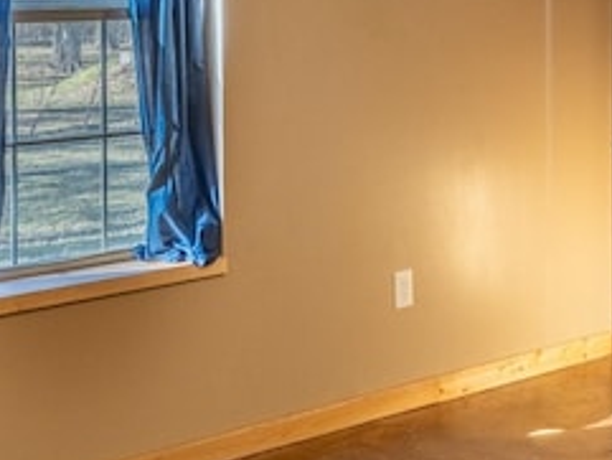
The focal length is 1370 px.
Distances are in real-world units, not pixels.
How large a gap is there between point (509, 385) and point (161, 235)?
1510 millimetres

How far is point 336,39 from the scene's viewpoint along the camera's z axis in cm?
413

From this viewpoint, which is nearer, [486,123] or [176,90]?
[176,90]

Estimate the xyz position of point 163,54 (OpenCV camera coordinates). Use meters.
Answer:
(-0.39, -0.49, 3.79)

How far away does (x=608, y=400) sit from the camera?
15.0 feet

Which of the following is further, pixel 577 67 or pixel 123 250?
pixel 577 67

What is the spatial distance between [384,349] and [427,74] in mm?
894

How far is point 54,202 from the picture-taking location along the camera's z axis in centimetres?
376

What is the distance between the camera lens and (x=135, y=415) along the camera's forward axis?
3854 mm

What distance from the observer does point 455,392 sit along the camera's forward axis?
15.3 feet

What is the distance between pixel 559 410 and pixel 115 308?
5.17 ft

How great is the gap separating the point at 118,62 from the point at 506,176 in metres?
1.53

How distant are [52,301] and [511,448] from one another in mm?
1458

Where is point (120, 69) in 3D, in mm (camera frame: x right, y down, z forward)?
(-516, -446, 3814)

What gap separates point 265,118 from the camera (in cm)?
400

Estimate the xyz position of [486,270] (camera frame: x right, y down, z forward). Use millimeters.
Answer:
(618, 138, 4697)

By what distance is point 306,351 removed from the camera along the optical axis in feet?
13.9

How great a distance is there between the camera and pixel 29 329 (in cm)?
361

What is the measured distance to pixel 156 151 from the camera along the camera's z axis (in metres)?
3.86

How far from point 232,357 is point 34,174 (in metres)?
0.81
